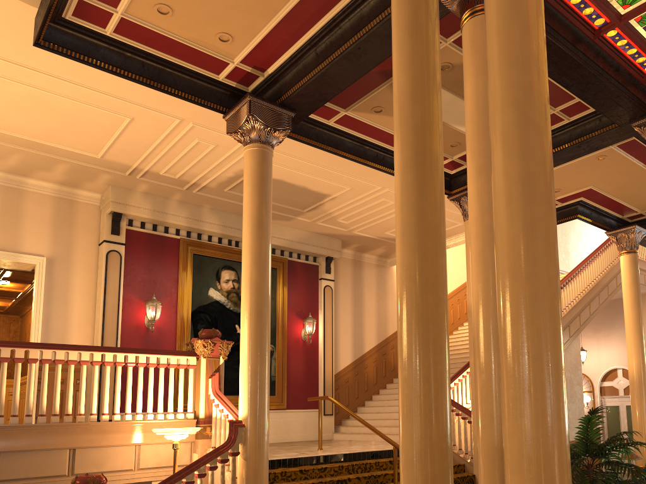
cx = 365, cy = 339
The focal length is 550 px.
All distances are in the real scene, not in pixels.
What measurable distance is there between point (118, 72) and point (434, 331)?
5.00m

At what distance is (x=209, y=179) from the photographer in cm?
972

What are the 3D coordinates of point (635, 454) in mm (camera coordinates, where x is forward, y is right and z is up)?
(11194, 5531, -2338)

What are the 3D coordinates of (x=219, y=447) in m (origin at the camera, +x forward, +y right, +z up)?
(6.03, -1.59, -1.18)

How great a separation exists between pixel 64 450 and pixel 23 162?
5500 millimetres

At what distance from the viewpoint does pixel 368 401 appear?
13949 mm

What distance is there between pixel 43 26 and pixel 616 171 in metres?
8.60

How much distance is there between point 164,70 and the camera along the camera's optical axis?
20.9 feet

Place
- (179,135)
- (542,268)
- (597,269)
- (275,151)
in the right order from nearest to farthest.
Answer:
(542,268) → (179,135) → (275,151) → (597,269)

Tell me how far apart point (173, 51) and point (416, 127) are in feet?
12.8

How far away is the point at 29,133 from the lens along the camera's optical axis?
8060mm

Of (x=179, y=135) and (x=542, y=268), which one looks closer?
(x=542, y=268)

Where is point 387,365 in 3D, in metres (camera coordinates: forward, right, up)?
(14.68, 0.57, -0.70)

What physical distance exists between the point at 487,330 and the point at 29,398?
496 centimetres

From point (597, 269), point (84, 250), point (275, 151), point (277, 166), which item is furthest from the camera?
point (597, 269)

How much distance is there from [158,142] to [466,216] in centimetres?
512

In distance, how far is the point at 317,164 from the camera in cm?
927

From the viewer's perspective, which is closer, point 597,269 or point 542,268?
point 542,268

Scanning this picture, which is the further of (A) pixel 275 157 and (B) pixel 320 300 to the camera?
(B) pixel 320 300

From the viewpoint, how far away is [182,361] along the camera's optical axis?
23.3 feet

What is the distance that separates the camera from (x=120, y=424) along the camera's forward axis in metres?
6.50

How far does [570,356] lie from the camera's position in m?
13.7

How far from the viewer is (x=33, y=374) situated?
6010 mm
